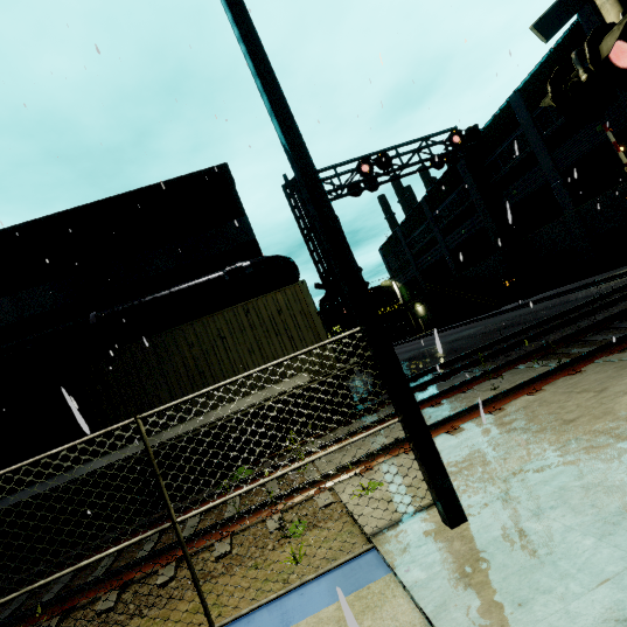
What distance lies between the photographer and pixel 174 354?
970 centimetres

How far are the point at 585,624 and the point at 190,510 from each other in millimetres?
6805

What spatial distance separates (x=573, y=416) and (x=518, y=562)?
2791mm

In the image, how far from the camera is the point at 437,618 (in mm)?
2334

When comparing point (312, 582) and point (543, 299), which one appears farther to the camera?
point (543, 299)

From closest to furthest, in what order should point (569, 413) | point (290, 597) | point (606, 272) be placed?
point (290, 597)
point (569, 413)
point (606, 272)

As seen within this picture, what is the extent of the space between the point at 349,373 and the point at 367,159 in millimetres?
8712

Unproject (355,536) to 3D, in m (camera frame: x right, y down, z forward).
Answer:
(0.47, 2.53, 4.10)

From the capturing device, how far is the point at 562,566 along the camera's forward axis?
236cm

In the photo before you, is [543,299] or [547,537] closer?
[547,537]

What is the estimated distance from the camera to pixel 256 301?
1026 cm

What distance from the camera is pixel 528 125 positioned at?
2884 cm

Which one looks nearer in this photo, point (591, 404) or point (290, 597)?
point (290, 597)

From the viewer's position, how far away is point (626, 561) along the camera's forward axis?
2.22 m

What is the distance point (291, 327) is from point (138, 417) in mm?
6895

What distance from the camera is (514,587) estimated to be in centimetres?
234

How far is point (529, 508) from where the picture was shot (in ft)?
10.2

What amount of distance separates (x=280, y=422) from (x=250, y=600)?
6344mm

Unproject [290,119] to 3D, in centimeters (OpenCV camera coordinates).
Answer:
(-24, -190, 380)

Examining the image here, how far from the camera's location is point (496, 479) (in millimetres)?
3827

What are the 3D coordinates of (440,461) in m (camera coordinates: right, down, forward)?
(1.15, 1.36, 3.35)

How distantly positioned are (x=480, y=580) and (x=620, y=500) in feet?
4.15

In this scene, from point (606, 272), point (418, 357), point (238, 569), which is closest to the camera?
point (238, 569)
